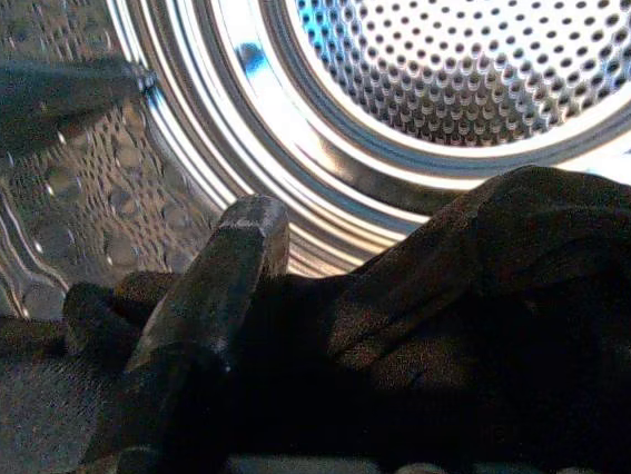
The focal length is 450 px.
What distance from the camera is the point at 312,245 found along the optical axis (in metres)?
0.40

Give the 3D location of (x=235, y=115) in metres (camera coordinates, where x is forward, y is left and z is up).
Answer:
(0.416, 0.075, 0.115)

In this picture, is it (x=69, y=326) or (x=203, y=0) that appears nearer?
(x=69, y=326)

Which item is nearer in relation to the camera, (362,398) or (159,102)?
(362,398)

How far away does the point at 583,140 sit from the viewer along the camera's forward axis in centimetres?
35.3

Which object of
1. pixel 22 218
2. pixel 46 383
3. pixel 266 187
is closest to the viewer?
pixel 46 383

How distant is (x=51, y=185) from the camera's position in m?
0.33

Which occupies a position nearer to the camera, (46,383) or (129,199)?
(46,383)

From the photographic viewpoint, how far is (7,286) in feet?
0.94

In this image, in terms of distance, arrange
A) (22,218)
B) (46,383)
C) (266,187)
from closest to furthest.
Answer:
(46,383)
(22,218)
(266,187)

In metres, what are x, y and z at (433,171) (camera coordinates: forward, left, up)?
(0.399, -0.106, 0.059)

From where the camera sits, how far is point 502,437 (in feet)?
0.29

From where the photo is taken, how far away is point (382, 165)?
411 mm

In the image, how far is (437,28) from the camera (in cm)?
37.7

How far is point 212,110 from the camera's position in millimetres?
410

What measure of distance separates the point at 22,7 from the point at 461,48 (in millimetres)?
360

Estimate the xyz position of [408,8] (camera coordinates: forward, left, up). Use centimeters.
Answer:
(38.0, -8.1, 19.9)

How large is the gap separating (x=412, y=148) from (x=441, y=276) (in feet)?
1.11

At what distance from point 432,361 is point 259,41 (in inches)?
15.51

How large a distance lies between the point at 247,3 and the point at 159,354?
41.5 centimetres

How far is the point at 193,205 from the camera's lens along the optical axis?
0.40 m

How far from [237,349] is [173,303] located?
0.040 ft

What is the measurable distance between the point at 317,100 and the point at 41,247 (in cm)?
26.5
